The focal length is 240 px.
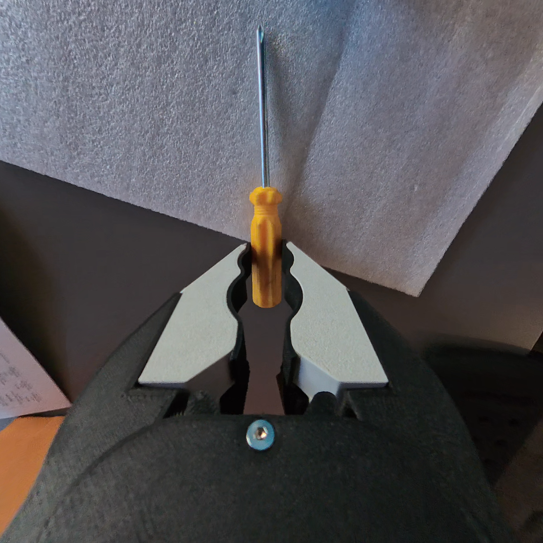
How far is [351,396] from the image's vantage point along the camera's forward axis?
0.202ft

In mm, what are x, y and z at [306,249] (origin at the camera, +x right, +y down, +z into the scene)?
(23, -15, 158)

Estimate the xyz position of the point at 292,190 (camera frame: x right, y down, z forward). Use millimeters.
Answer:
(13, -49, 144)

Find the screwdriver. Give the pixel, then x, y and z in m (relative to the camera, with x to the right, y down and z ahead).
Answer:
(265, 250), at (-0.003, -0.012, 0.137)

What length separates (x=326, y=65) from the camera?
0.400 ft

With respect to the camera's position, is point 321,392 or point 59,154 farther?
point 59,154

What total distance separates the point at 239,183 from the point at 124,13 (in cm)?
9.4

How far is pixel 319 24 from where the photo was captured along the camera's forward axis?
0.116 meters

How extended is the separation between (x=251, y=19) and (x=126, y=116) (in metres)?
0.080

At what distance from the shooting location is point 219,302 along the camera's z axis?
0.297 feet

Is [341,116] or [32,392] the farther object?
[32,392]

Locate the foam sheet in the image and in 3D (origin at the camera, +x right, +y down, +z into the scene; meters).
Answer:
(136, 104), at (-0.072, -0.091, 0.127)

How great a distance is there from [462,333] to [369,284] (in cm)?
8.5

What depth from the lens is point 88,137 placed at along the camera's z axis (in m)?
0.133

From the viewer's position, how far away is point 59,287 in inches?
6.57

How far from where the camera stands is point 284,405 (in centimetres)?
20.8

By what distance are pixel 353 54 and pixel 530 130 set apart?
0.111 meters

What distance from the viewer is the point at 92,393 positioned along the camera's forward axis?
0.062 meters

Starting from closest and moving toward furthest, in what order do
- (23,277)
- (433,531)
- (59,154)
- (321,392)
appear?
(433,531)
(321,392)
(59,154)
(23,277)
